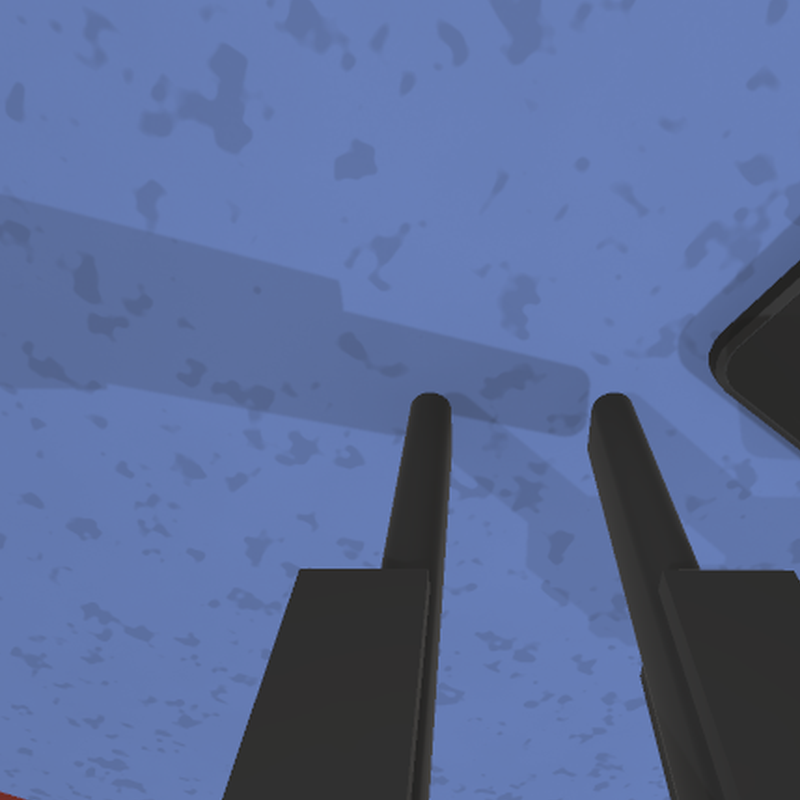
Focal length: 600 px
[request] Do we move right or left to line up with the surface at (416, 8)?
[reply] The surface at (416, 8)? left.
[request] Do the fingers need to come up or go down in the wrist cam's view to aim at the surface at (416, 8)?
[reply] It's up.
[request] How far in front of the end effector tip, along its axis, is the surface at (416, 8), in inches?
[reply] Approx. 0.3 inches.
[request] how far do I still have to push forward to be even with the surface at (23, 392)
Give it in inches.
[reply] 0.3 inches.
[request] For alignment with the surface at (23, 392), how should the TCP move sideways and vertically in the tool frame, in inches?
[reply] It needs 5.0 inches left and 0.2 inches up.
